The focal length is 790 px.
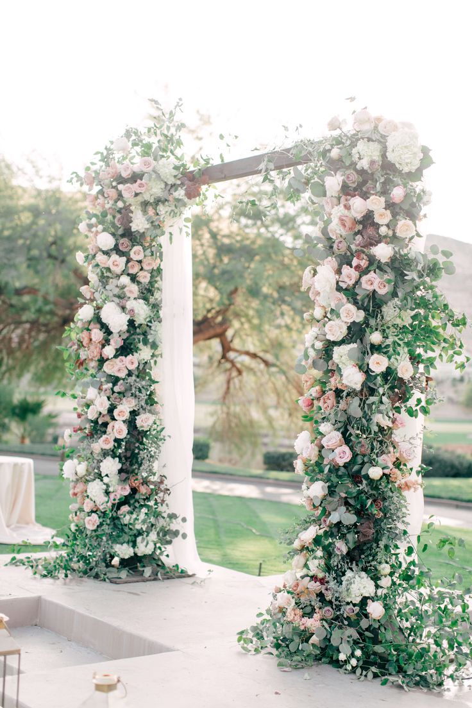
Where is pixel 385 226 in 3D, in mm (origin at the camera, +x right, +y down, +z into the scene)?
(665, -565, 3508)

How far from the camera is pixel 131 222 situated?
5.21 m

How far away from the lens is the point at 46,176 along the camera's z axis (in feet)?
47.6

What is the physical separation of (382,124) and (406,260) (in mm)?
602

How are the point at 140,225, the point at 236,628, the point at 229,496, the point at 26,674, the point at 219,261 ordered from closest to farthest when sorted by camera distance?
1. the point at 26,674
2. the point at 236,628
3. the point at 140,225
4. the point at 229,496
5. the point at 219,261

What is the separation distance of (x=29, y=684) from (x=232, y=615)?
148 cm

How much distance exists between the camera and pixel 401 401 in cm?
355

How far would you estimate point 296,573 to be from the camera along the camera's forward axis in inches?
141

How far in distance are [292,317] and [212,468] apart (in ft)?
12.7

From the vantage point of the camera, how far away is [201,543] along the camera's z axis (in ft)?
25.4

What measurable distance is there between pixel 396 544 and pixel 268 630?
0.74 meters

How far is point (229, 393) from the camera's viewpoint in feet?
51.1

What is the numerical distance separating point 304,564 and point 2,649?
145 cm

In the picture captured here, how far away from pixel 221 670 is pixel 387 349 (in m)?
1.55

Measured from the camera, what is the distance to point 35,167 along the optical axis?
14539 mm

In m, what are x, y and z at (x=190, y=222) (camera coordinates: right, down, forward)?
(-0.30, -0.85, 5.08)

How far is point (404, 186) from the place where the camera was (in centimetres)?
350

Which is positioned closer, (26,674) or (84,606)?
(26,674)

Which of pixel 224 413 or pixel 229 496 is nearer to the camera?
pixel 229 496

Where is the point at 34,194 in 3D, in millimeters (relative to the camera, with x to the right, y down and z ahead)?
(-3697, -2921, 14477)

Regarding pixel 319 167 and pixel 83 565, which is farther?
pixel 83 565

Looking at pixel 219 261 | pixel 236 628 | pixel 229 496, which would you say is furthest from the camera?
pixel 219 261

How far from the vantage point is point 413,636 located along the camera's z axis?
345 centimetres
